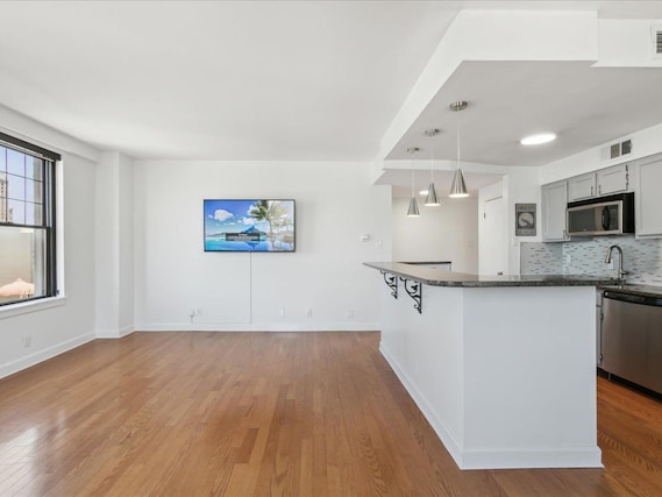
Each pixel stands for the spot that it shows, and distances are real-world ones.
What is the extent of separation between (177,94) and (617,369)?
4.67 meters

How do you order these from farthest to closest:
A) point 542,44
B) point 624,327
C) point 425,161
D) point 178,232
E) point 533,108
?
1. point 178,232
2. point 425,161
3. point 624,327
4. point 533,108
5. point 542,44

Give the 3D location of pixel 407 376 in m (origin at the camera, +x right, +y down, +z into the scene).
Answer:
(0.69, 1.14, 3.28)

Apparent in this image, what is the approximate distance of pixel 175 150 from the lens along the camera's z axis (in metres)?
4.95

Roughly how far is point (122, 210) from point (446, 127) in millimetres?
4469

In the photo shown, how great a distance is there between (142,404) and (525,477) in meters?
2.77

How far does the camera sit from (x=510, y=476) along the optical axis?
206 cm

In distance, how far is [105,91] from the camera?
3.07 m

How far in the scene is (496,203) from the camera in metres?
5.36

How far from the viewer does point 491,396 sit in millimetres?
2161

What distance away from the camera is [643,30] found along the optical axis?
83.3 inches

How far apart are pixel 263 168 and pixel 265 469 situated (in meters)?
4.30

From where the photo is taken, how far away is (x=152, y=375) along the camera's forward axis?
3.64 meters

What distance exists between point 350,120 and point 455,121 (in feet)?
3.83

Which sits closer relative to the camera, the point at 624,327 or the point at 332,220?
the point at 624,327

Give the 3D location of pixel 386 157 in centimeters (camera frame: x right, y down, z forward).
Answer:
(63, -103, 415)

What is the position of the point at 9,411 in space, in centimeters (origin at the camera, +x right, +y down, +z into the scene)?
(-250, 127, 282)

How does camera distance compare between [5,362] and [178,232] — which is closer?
[5,362]

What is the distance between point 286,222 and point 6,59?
11.3ft

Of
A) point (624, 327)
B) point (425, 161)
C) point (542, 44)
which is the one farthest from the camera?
point (425, 161)

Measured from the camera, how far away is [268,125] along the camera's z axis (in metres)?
3.91

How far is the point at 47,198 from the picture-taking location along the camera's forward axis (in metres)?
4.34

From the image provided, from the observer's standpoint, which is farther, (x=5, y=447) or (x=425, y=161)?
(x=425, y=161)
